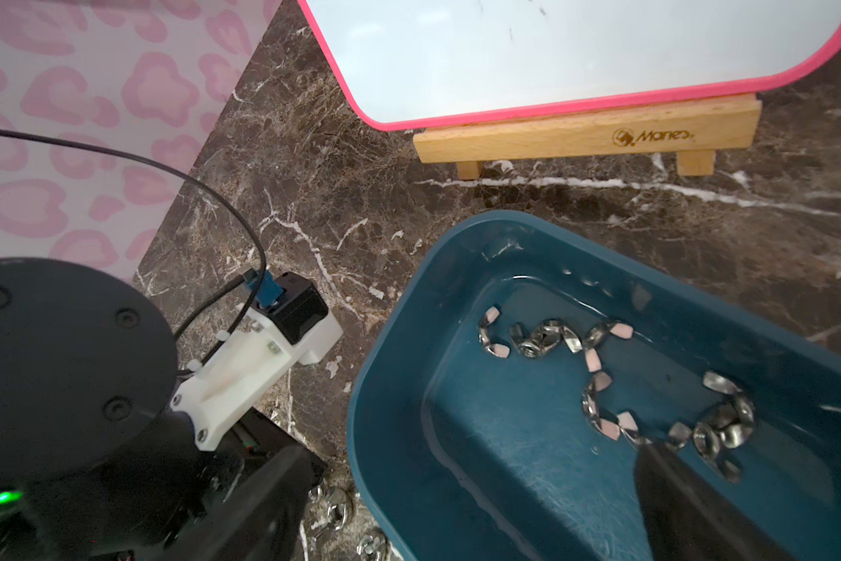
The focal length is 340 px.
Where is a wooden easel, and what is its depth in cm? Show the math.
Position in the image: (583, 134)
Edges: (458, 163), (756, 130)
Size in the image = √((756 − 458)² + (163 − 130)²) = 300 px
True size ≈ 18.1 cm
Depth = focal length × true size ÷ size in the image = 340 × 18.1 ÷ 300 = 20.5 cm
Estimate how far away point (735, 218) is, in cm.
19.6
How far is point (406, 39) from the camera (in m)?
0.206
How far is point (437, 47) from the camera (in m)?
0.203
